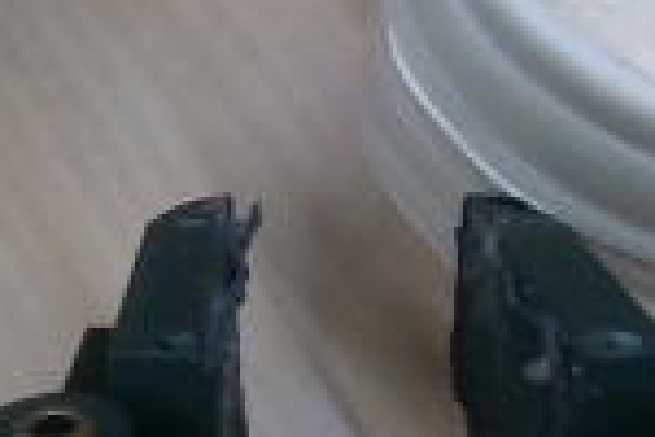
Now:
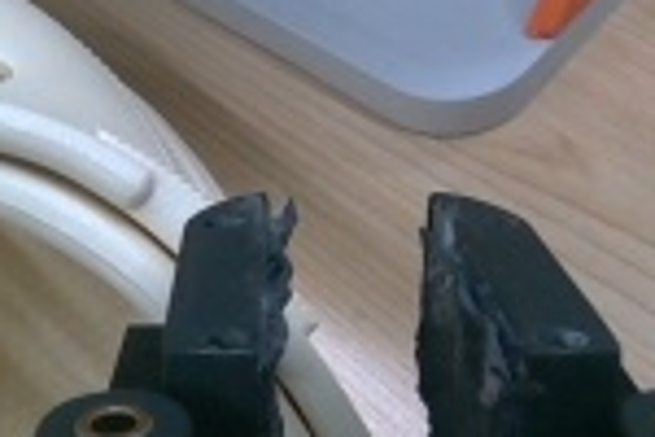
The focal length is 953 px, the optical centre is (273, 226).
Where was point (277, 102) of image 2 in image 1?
out of view
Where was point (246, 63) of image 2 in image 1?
out of view
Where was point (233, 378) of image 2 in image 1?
on the gripper
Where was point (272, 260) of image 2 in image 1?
on the gripper
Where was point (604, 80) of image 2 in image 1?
out of view
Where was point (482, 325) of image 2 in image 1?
on the gripper
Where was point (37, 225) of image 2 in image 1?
out of view
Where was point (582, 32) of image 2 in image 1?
out of view
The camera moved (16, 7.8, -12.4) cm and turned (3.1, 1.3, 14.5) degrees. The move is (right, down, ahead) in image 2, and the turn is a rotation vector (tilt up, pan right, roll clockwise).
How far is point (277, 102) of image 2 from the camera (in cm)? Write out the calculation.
In image 1: out of view, so can't triangulate
Depth: about 23.1 cm
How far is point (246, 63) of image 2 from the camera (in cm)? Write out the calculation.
In image 1: out of view, so can't triangulate
Depth: about 23.9 cm
